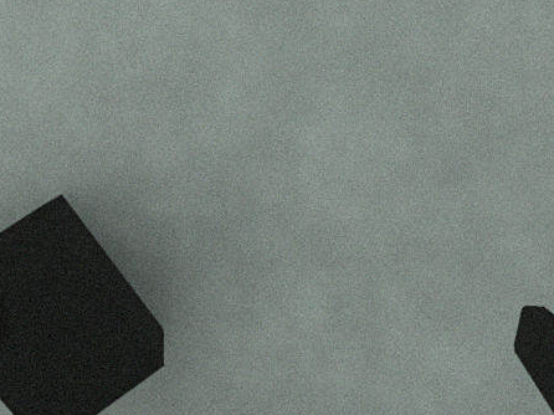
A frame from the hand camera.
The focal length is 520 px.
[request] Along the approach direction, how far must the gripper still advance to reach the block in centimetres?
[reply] Approximately 0.7 cm.
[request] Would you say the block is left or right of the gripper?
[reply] Left.
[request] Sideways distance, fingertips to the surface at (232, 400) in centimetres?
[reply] Left by 1.0 cm.
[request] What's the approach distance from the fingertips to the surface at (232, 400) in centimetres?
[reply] Approximately 3.0 cm.
